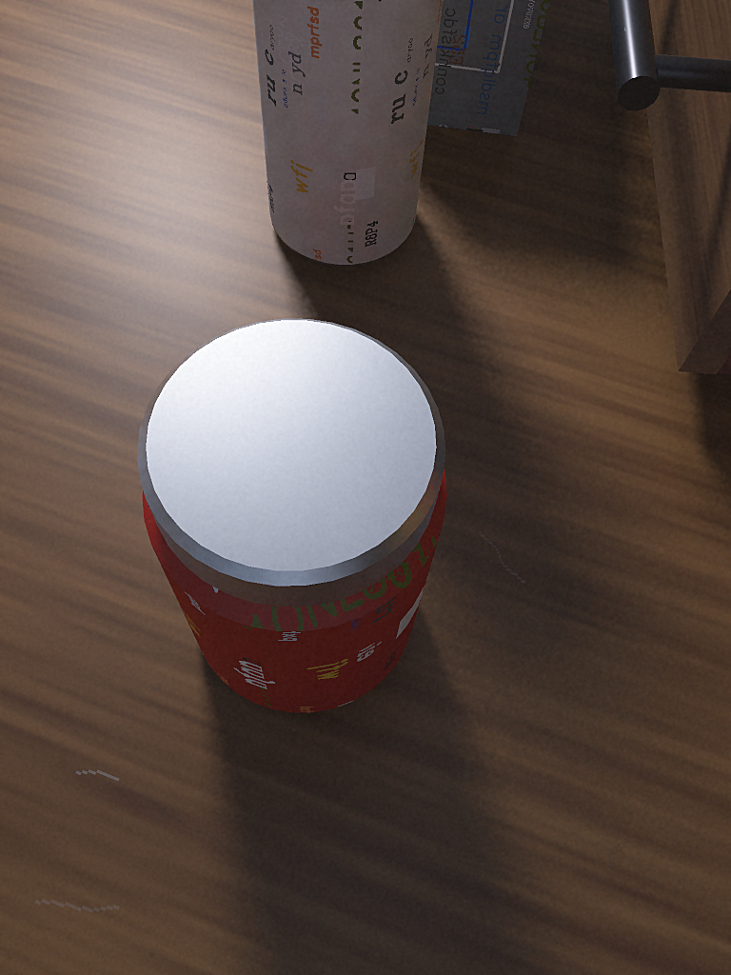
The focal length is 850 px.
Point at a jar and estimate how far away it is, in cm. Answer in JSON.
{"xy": [295, 506], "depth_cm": 15.1}
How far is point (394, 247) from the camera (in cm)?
29.9
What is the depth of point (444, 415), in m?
0.28
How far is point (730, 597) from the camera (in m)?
0.25
